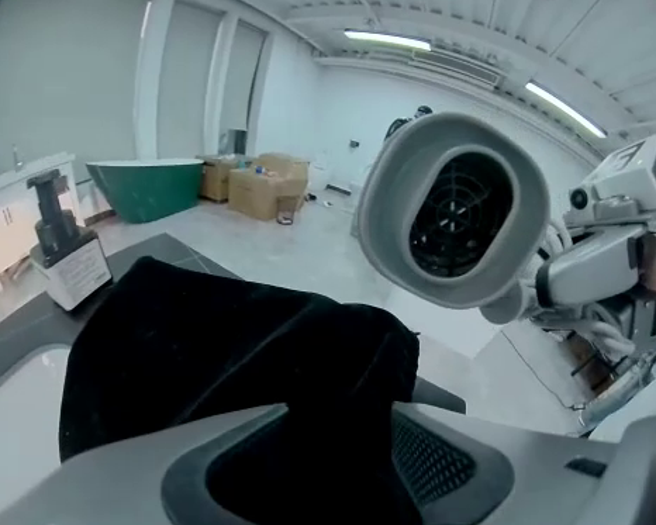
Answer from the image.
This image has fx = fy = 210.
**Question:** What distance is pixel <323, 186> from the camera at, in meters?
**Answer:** 4.25

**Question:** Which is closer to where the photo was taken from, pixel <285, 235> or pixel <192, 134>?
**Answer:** pixel <285, 235>

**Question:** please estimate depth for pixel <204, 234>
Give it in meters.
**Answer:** 1.86

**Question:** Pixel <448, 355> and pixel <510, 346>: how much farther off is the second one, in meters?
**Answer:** 0.20

